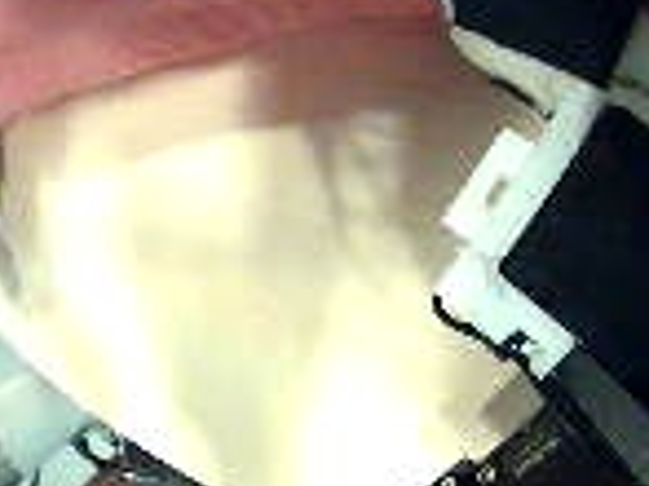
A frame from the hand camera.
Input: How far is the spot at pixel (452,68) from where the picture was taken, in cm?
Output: 7.5 cm.
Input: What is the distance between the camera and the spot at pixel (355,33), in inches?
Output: 3.2 in.
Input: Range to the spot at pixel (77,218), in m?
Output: 0.144 m.
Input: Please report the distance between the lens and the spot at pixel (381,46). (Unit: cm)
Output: 7.9 cm.
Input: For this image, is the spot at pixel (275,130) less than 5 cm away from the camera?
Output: No.
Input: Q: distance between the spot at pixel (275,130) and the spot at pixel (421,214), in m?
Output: 0.047 m.
